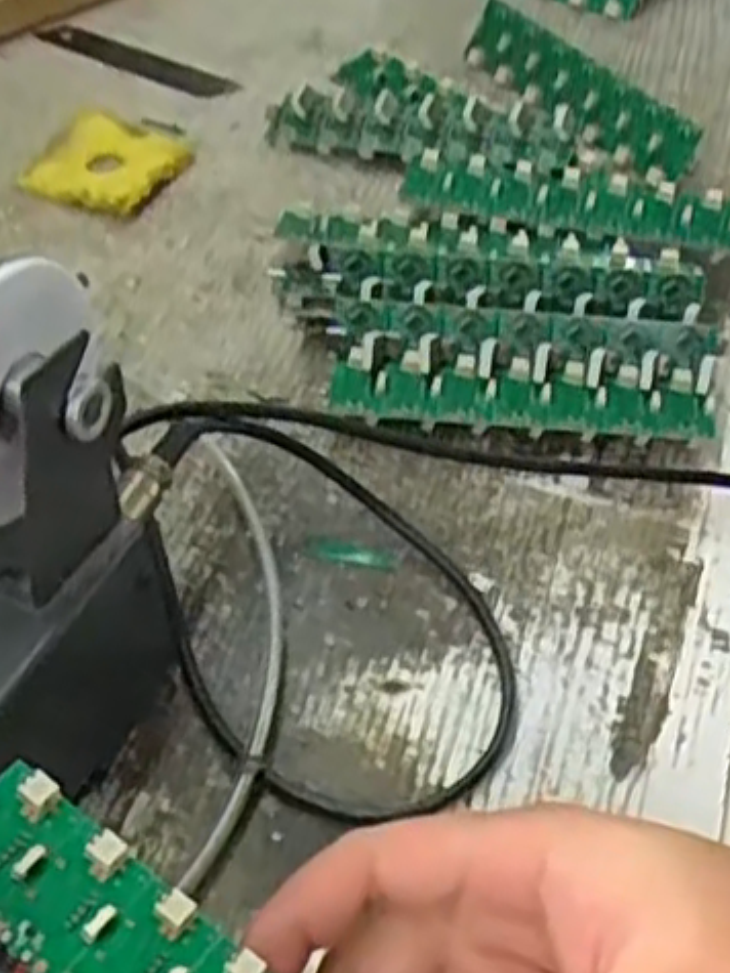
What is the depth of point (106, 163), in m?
0.502
